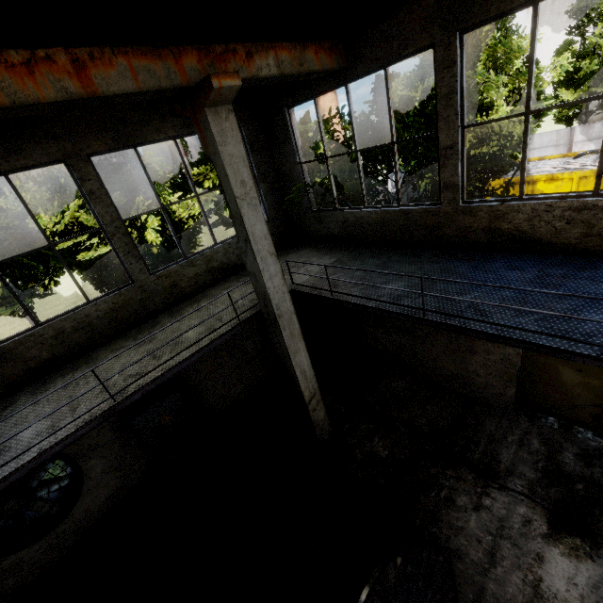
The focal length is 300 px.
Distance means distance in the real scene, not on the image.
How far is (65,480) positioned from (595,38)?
32032 mm

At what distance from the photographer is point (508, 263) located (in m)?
5.26

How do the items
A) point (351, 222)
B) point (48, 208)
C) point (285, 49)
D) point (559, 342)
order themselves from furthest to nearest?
1. point (48, 208)
2. point (351, 222)
3. point (285, 49)
4. point (559, 342)

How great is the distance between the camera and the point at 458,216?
5875mm

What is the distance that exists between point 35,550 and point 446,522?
27.7ft

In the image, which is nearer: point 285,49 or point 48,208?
point 285,49

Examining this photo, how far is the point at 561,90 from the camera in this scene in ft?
63.3

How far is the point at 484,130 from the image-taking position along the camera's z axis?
10.2 metres

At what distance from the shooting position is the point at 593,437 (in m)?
6.27

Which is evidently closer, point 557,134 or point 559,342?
point 559,342

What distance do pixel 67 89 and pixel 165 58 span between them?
1.26 metres

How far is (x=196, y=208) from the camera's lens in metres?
10.8

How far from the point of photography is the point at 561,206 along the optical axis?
15.5 ft

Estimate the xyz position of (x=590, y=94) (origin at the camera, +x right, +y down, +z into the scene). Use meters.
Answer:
(18.36, -13.15, 19.17)

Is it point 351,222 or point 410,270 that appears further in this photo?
point 351,222

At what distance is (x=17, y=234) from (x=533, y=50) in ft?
48.7

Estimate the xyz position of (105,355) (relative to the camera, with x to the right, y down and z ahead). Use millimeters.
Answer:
(-3988, 1100, 6121)

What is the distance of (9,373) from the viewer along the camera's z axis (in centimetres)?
561

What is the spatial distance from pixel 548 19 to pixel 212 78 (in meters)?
97.0

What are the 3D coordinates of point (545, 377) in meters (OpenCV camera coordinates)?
(5.30, 1.65, 6.57)

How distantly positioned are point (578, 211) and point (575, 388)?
3846 millimetres

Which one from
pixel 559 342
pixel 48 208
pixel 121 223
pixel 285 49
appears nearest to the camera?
pixel 559 342

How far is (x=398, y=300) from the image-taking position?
5.13 m
